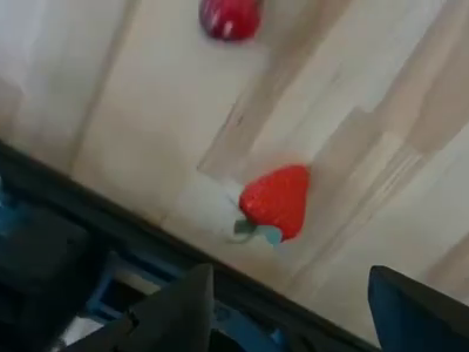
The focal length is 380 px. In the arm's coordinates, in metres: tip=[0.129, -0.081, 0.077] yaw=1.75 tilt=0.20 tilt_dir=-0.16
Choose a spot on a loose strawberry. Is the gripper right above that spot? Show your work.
Loose strawberry: at (276, 201)
Where the gripper would land: (291, 155)
Error right in the picture ≈ -0.007 m
Error up in the picture ≈ -0.016 m
Picture right, in the arm's axes = (cos(yaw), sin(yaw)) = (cos(1.75), sin(1.75)) = (-0.178, 0.984)
Picture up, in the arm's axes = (-sin(yaw), cos(yaw)) = (-0.984, -0.178)
Move = error right × picture right + error up × picture up = -0.007 × (-0.178, 0.984) + (-0.016) × (-0.984, -0.178) = (0.017, -0.004) m
Goal = tip + move = (0.129, -0.081) + (0.017, -0.004) = (0.146, -0.085) m
Length of the move = √(0.017² + (-0.004)²) = 0.017 m
Lined up (within 0.02 m)? 0.017 < 0.02, so yes
